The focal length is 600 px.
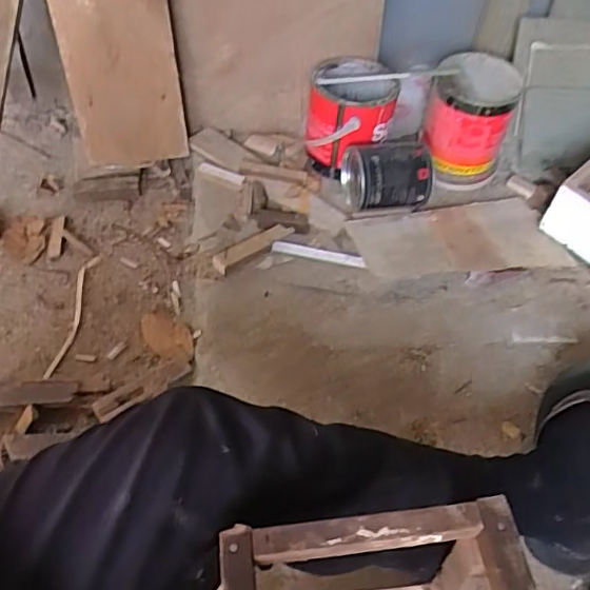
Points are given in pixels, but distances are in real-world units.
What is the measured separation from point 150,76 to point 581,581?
96.1 centimetres

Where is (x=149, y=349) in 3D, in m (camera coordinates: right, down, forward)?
(-0.208, 0.077, 0.853)

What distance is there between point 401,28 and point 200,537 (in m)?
1.031

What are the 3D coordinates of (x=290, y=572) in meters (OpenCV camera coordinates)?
(-0.005, 0.293, 0.631)

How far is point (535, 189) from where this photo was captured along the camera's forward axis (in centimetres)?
109.1

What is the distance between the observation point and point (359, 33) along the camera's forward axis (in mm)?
1088

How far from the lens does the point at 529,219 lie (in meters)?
1.048

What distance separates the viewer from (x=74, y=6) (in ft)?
3.010

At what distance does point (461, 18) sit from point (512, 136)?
276 mm

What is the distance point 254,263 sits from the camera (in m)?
0.920

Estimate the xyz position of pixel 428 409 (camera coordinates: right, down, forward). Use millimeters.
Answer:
(176, 151, 789)

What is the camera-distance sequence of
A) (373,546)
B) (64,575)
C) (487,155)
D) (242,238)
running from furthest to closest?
(487,155) > (242,238) > (373,546) > (64,575)

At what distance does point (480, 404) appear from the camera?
799 mm

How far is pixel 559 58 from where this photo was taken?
1.116m

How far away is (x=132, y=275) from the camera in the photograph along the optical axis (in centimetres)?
94.4

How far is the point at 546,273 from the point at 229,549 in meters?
0.741

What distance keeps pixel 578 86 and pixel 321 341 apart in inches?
28.44

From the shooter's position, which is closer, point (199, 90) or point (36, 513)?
point (36, 513)

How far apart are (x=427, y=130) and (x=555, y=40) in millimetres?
304

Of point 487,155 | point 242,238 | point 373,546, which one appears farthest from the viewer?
point 487,155

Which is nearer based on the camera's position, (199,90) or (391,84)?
(391,84)

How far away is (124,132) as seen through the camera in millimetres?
1033
